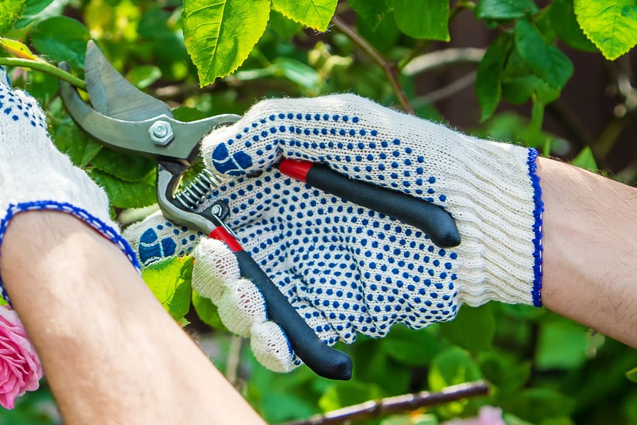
### Before I do anything, I need to know how wide the white knit glove at pixel (349, 236) is. (in centimetres) Return JSON.
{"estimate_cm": 11.7}

### Which is larger in absolute terms, the pruning shears at pixel (210, 217) or the glove cuff at pixel (501, 228)? Return JSON.
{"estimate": "pruning shears"}

### To grasp the pruning shears at pixel (210, 217), what opening width is needed? (in centimetres) Return JSON.
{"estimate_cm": 6.1}

### I'm wondering how far the glove cuff at pixel (501, 228) is from the blue trim on glove at pixel (537, 224). (in centimetres) Return JSON.
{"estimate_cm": 1.7}

### camera to the pruning shears at pixel (210, 217) distance pls
(in centimetres) Return JSON.
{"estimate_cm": 61.5}

